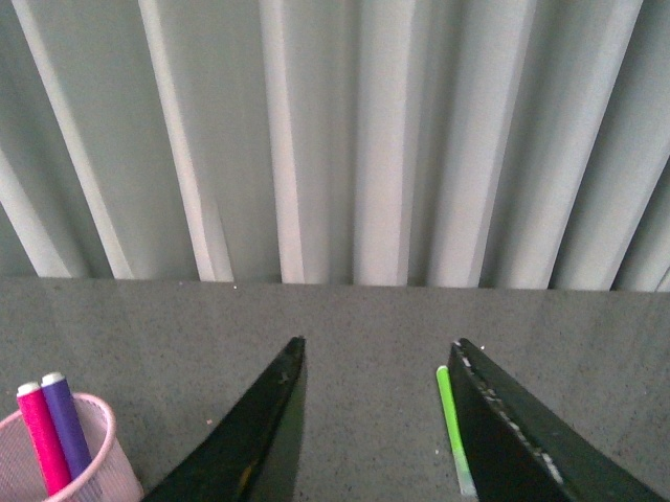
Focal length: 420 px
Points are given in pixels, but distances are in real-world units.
What is the Euclidean distance between pixel x=644, y=120 and pixel x=447, y=261? Roughly is fine. Reply in plain English.
Answer: The direct distance between pixel x=644, y=120 and pixel x=447, y=261 works out to 28 cm.
The cup — depth? Roughly is fine. Reply in plain English.
Answer: The cup appears at a camera distance of 26 cm.
